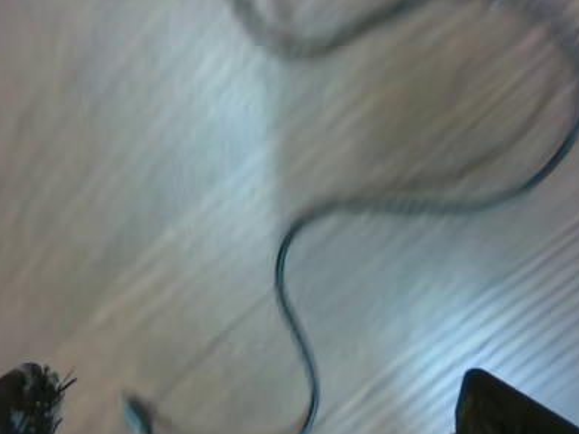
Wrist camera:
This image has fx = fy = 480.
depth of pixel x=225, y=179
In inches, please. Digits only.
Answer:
11.6
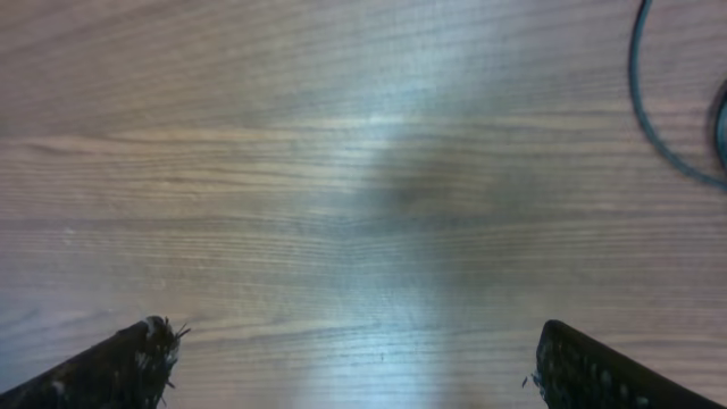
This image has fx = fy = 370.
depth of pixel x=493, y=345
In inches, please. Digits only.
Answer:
11.3
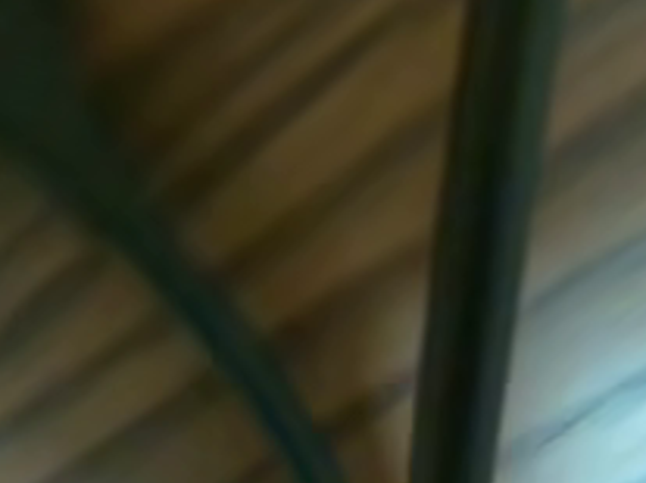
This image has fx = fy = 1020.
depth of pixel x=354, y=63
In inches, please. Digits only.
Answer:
2.8
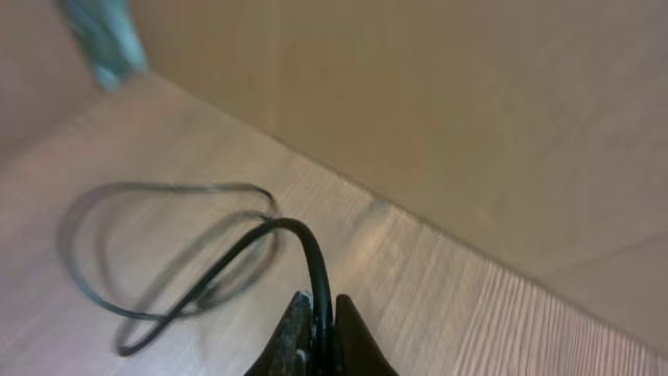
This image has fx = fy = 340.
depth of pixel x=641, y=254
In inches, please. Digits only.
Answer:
12.1
